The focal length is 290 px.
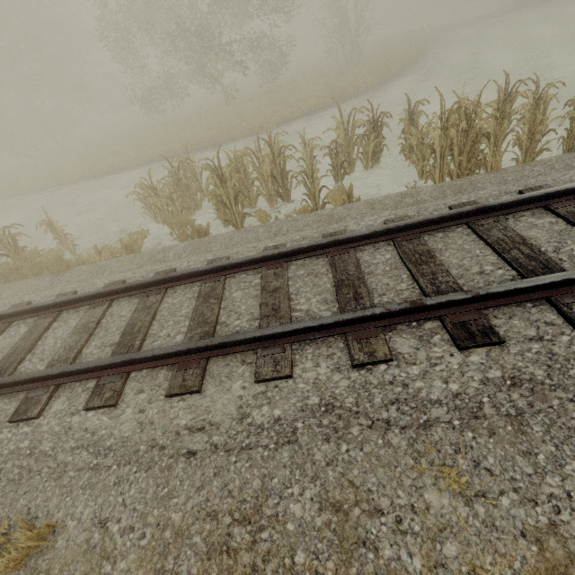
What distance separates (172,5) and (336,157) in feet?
57.6

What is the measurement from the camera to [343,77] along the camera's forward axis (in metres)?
18.6

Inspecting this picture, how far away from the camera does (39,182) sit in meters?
18.4

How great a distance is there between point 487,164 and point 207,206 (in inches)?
302

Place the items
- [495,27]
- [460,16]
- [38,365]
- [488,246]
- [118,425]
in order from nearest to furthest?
1. [118,425]
2. [488,246]
3. [38,365]
4. [495,27]
5. [460,16]

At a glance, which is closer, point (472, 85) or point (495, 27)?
point (472, 85)

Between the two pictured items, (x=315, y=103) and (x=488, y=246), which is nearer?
(x=488, y=246)

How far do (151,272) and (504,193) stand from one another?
5957 mm

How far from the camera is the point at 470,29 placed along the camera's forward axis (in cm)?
2669

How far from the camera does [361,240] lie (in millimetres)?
4199

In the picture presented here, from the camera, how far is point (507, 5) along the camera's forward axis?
113ft

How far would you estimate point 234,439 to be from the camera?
8.77 ft

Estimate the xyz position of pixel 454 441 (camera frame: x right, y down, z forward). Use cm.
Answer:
(133, 123, 229)

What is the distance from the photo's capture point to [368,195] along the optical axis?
7.40 m

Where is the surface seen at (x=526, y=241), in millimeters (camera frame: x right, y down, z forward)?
(2874, -555, 3451)

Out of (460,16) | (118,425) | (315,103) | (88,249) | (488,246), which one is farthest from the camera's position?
(460,16)

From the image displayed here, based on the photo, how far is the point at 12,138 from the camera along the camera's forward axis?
2330 centimetres

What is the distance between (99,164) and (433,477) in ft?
72.6

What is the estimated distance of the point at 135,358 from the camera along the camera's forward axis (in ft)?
10.9

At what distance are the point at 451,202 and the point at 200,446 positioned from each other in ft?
15.8

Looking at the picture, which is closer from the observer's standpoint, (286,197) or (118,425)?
(118,425)

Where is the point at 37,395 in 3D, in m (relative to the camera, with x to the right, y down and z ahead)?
(-3.04, 1.31, 3.49)

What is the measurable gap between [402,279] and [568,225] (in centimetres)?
216
